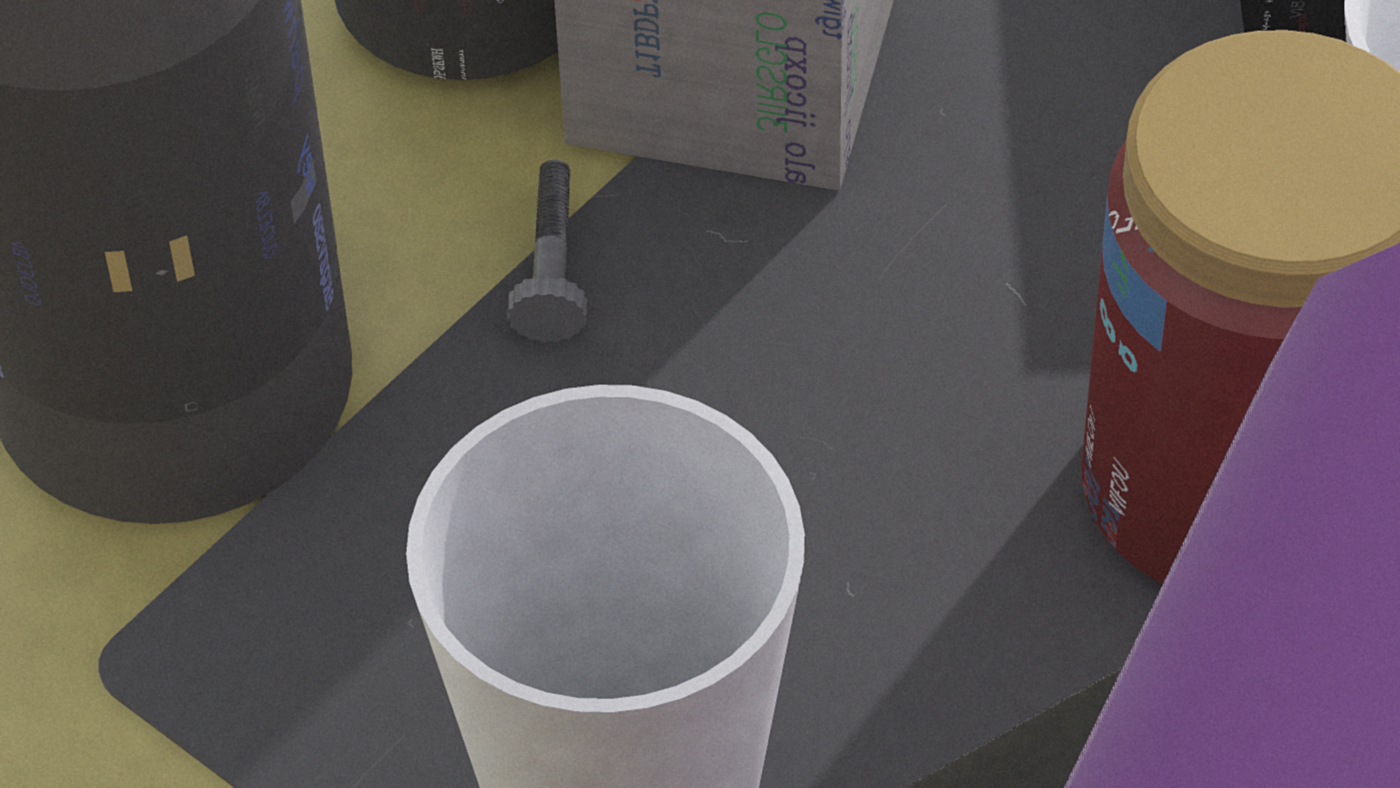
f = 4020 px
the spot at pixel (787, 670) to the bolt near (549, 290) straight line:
11.3 centimeters
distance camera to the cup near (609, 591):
87.8 centimeters
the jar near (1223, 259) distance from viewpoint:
83.4 centimeters
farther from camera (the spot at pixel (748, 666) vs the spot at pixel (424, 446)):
the spot at pixel (424, 446)
